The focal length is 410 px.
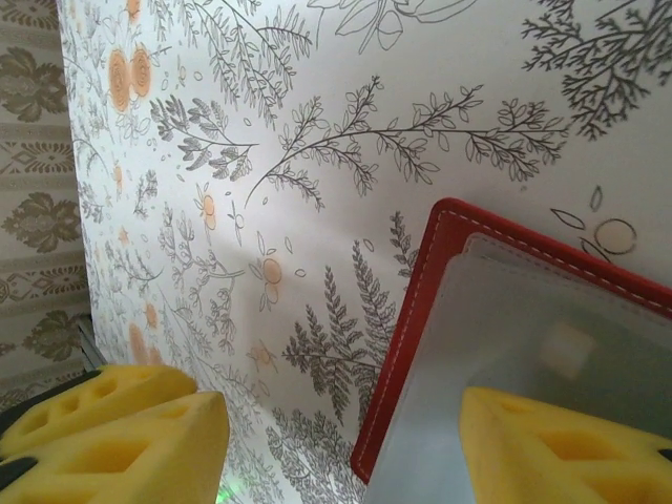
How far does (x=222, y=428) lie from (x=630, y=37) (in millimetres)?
114

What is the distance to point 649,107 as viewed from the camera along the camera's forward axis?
7.6 cm

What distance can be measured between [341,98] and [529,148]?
63 mm

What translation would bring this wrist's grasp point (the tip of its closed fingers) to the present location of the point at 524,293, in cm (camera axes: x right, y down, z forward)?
(4.1, -2.6, 0.0)

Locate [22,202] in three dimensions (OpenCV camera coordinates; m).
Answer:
(-0.338, -0.053, 0.432)

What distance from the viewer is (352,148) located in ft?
0.430

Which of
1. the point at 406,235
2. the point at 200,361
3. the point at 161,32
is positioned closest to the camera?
the point at 406,235

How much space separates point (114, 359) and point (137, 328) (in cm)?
9.8

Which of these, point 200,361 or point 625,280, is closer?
point 625,280

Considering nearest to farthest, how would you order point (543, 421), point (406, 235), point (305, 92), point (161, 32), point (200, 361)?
point (543, 421) → point (406, 235) → point (305, 92) → point (161, 32) → point (200, 361)

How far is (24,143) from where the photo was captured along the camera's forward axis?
420mm

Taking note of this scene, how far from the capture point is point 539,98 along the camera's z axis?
89mm

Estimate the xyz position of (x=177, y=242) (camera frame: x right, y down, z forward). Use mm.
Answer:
(-95, -6, 242)

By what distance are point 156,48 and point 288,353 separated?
17.9 cm

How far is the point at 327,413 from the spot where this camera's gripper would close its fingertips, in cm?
7.6

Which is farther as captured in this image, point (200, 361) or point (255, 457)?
point (200, 361)

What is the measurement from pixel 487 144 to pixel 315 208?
6.7 centimetres

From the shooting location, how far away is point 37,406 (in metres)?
0.152

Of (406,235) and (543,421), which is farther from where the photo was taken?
(406,235)

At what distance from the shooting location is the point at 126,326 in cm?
35.0

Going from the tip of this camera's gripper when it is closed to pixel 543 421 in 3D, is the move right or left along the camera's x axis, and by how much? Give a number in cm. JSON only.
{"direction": "right", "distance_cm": 3.5}

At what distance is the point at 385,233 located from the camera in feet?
0.416

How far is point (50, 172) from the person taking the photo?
44.2 cm

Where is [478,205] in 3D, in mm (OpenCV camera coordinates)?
(35, -12, 104)

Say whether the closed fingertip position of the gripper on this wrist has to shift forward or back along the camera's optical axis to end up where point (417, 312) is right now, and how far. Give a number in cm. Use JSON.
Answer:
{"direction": "forward", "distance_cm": 2.6}

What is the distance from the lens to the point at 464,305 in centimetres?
10.4

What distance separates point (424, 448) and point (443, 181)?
0.079 meters
